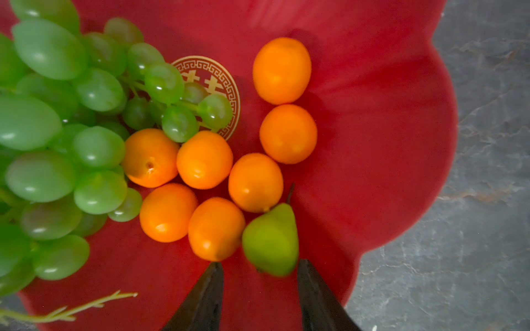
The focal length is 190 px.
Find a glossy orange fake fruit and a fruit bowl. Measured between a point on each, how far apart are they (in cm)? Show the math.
Glossy orange fake fruit: pixel (282, 62), depth ≈ 9.4 cm
Fruit bowl: pixel (378, 98), depth ≈ 8.8 cm
Offset across the image ≈ 4.8 cm
Depth offset = 9.4 - 8.8 = 0.6 cm
Distance = √(offset across the image² + depth offset²) = √(4.8² + 0.6²) = 4.8 cm
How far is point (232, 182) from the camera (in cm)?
10.5
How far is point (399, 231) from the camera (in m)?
0.080
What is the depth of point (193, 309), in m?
0.064
